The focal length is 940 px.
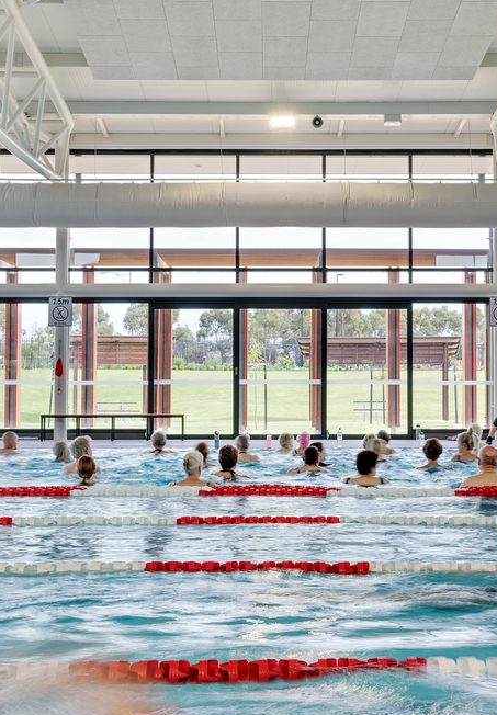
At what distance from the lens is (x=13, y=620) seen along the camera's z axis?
232 inches

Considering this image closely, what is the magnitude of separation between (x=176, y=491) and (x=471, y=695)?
5850 millimetres

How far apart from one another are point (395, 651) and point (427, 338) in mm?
11971

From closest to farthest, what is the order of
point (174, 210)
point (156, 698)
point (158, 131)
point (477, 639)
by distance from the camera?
1. point (156, 698)
2. point (477, 639)
3. point (174, 210)
4. point (158, 131)

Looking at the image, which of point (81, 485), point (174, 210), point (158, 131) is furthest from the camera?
point (158, 131)

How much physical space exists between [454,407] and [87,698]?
1318 centimetres

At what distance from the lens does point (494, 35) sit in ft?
30.9

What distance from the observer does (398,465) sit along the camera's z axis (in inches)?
511

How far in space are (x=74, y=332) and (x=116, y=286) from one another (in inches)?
51.5

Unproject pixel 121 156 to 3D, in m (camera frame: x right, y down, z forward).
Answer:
(-2.29, -3.63, 16.95)

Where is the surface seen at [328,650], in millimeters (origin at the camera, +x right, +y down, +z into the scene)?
(438, 1598, 5210)

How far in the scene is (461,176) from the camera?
55.6ft

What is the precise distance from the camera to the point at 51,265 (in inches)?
660

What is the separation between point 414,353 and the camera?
55.0 feet

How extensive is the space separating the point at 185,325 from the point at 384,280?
3.62 metres

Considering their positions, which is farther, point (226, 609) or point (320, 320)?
point (320, 320)

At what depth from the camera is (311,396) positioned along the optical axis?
16.8 m

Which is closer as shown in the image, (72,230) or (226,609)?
(226,609)

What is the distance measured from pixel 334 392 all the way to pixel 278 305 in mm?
1856

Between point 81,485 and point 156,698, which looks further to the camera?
point 81,485

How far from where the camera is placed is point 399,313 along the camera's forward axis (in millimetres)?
16723

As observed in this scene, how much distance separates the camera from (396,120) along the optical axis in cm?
1402

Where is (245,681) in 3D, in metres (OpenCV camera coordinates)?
(-0.02, 1.61, 4.77)
